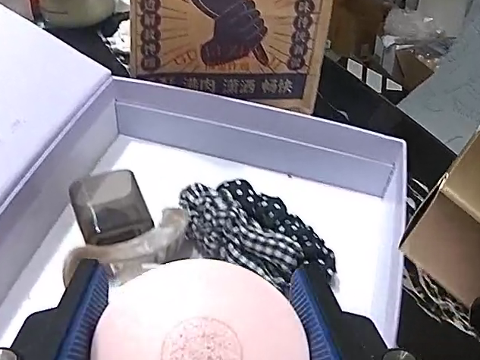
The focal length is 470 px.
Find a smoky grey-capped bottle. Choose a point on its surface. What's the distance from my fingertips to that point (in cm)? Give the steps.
Where the fingertips would meet: at (193, 272), depth ≈ 13.1 cm
Smoky grey-capped bottle: at (114, 215), depth ≈ 27.3 cm
Ahead = object depth - fingertip depth = 27.3 - 13.1 = 14.2 cm
Right of the fingertips ≈ -4.8 cm
Down from the fingertips ≈ 0.3 cm
Total distance = √(ahead² + right² + down²) = √(14.2² + (-4.8)² + 0.3²) = 15.0 cm
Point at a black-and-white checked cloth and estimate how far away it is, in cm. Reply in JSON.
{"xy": [258, 230], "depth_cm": 26.4}
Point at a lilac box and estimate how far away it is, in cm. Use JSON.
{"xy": [258, 124], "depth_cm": 32.9}
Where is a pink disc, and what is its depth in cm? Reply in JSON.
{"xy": [201, 359], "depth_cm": 9.4}
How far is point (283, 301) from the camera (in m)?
0.10
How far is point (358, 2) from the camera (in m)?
1.76
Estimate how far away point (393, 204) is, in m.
0.28
